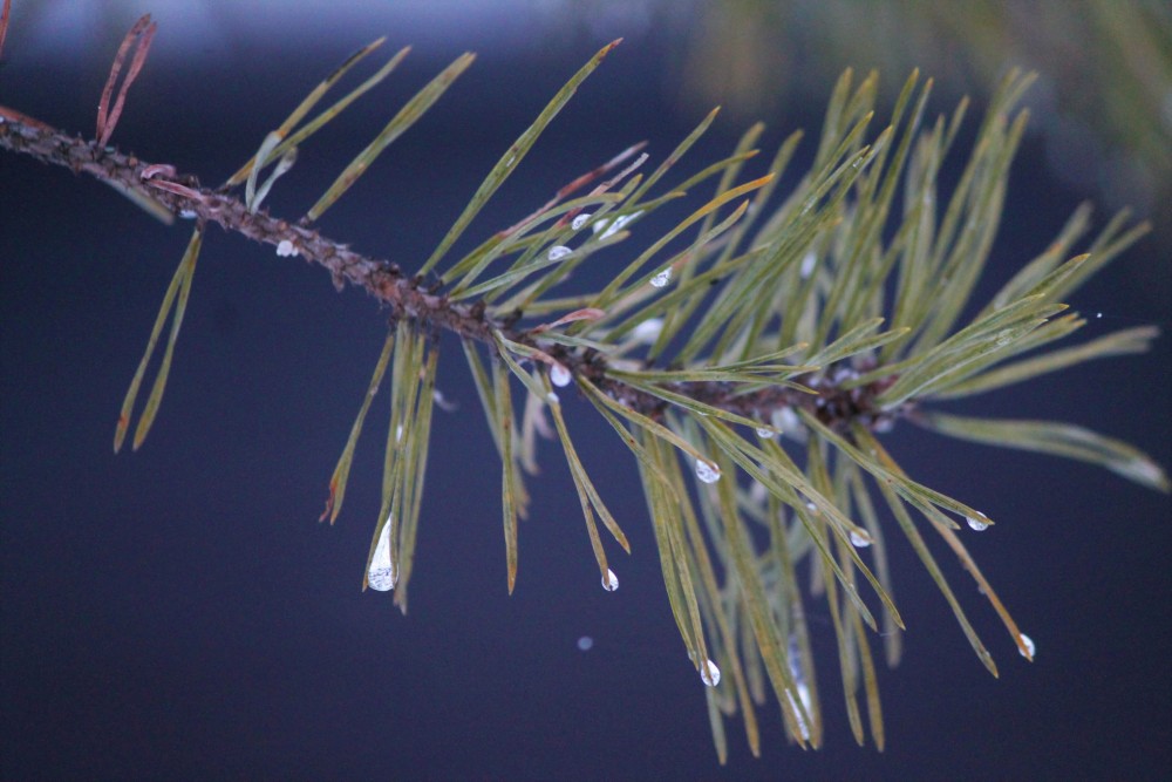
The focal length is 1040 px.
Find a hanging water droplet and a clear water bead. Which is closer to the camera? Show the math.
Hanging water droplet: pixel (799, 687), depth ~ 15.8 cm
Clear water bead: pixel (382, 564), depth ~ 12.5 cm
Comparison: 12.5 < 15.8
Closer to the camera: clear water bead
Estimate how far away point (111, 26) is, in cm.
19.9
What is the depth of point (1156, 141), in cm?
19.2
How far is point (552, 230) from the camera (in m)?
0.130
